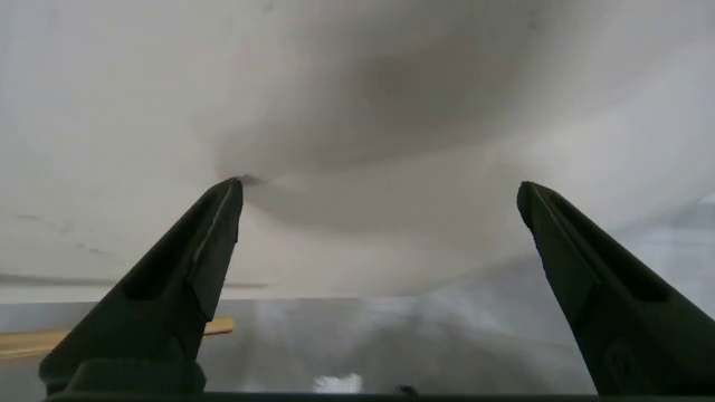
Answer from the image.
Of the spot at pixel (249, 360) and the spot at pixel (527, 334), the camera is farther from the spot at pixel (249, 360).
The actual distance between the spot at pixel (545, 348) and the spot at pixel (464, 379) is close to 149 millimetres.
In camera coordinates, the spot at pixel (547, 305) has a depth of 596 millimetres.
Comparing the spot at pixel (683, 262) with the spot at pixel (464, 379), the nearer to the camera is the spot at pixel (683, 262).
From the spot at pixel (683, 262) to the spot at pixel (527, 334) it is 241 millimetres.
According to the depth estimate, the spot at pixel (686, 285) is 511 millimetres from the camera.
